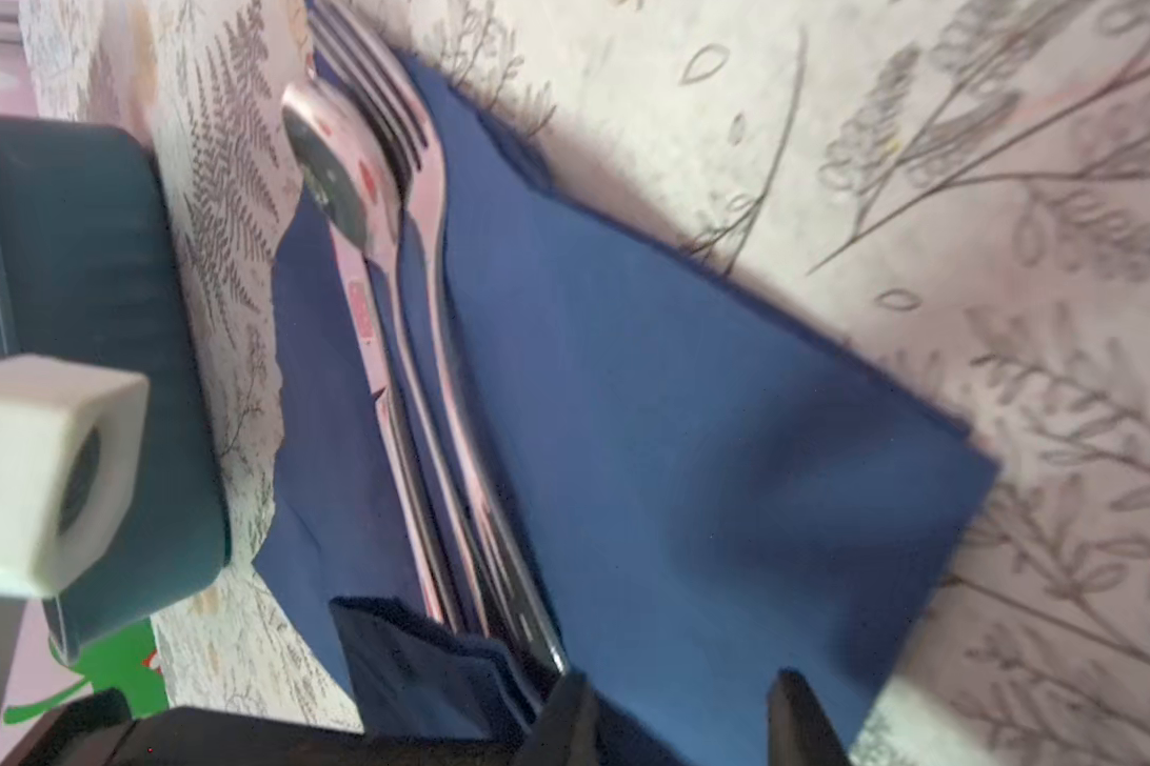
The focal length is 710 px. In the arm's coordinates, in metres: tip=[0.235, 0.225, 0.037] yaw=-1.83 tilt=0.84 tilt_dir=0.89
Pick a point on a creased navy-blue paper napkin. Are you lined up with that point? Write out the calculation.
Creased navy-blue paper napkin: pixel (737, 488)
Going straight down, the gripper lands at: (770, 644)
Gap right in the picture ≈ -0.006 m
Gap up in the picture ≈ 0.022 m
Picture right, in the arm's axes = (cos(yaw), sin(yaw)) = (cos(-1.83), sin(-1.83)) = (-0.256, -0.967)
Picture up, in the arm's axes = (-sin(yaw), cos(yaw)) = (0.967, -0.256)
Move = gap right * picture right + gap up * picture up = -0.006 * (-0.256, -0.967) + 0.022 * (0.967, -0.256) = (0.023, 0.000) m
Target = tip + move = (0.235, 0.225) + (0.023, 0.000) = (0.258, 0.225) m
Distance to move = sqrt(0.023^2 + 0.000^2) = 0.023 m
Lined up (within 0.02 m)? 0.023 >= 0.02, so no
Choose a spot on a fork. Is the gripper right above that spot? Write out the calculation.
Fork: pixel (351, 45)
Going straight down, the gripper lands at: (770, 644)
Gap right in the picture ≈ -0.118 m
Gap up in the picture ≈ 0.098 m
Picture right, in the arm's axes = (cos(yaw), sin(yaw)) = (cos(-1.83), sin(-1.83)) = (-0.256, -0.967)
Picture up, in the arm's axes = (-sin(yaw), cos(yaw)) = (0.967, -0.256)
Move = gap right * picture right + gap up * picture up = -0.118 * (-0.256, -0.967) + 0.098 * (0.967, -0.256) = (0.125, 0.089) m
Target = tip + move = (0.235, 0.225) + (0.125, 0.089) = (0.360, 0.314) m
Distance to move = sqrt(0.125^2 + 0.089^2) = 0.153 m
Lined up (within 0.02 m)? 0.153 >= 0.02, so no
